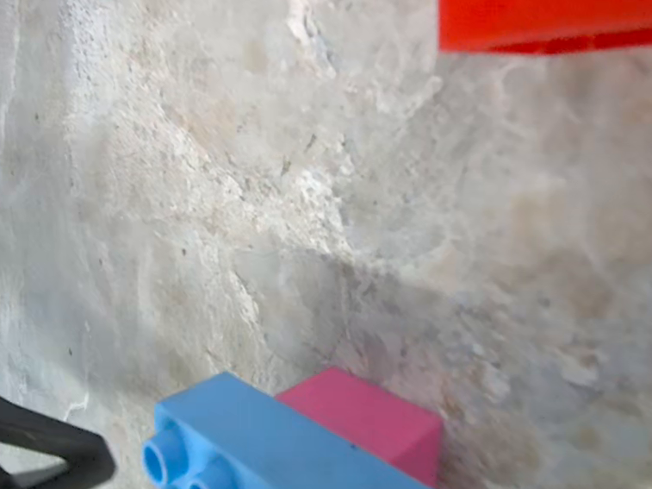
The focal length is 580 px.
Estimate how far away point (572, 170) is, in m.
0.091
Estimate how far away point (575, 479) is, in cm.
10.1
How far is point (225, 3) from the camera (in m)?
0.139
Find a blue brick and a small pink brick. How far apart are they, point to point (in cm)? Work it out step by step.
Blue brick: at (257, 474), depth ≈ 10.1 cm
Small pink brick: at (349, 405), depth ≈ 12.3 cm
Difference across the image ≈ 1.7 cm
Depth difference = 12.3 - 10.1 = 2.2 cm
Distance = sqrt(difference across the image^2 + depth difference^2) = sqrt(1.7^2 + 2.2^2) = 2.8 cm
